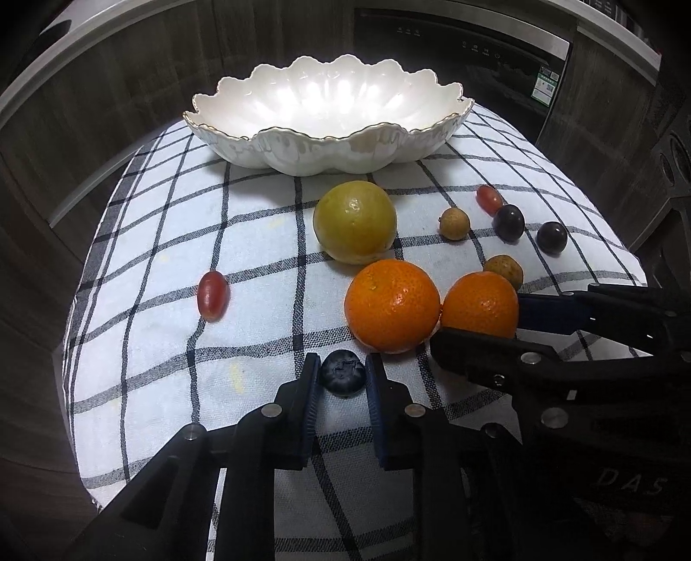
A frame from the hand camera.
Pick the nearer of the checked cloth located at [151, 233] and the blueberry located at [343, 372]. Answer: blueberry
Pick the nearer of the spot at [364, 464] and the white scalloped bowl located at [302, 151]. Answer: spot at [364, 464]
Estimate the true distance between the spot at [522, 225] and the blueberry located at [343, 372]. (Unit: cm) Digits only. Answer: 16.9
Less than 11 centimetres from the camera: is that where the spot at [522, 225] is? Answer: Nope.
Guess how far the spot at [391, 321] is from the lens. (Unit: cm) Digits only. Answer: 10.8
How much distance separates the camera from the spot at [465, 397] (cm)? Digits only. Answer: 12.0
